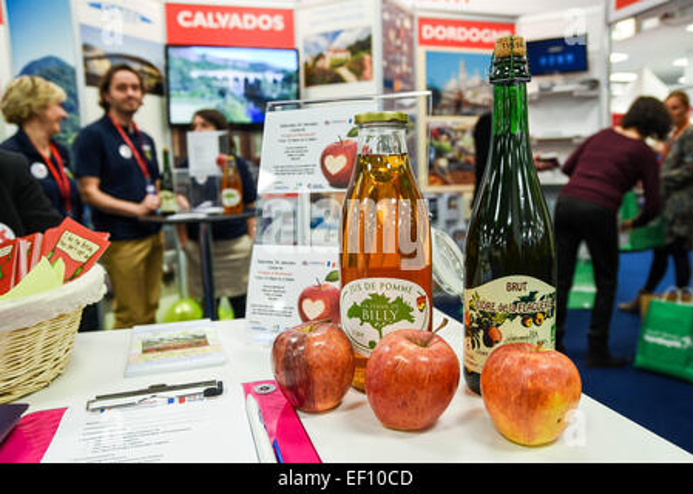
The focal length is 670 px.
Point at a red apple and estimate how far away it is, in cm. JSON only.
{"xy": [530, 392], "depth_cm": 47.4}
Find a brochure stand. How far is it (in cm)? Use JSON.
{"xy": [311, 203], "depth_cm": 72.5}
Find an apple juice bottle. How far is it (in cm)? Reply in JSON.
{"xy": [507, 230], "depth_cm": 60.9}
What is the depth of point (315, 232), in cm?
72.6
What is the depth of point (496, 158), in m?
0.61
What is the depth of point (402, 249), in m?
0.57
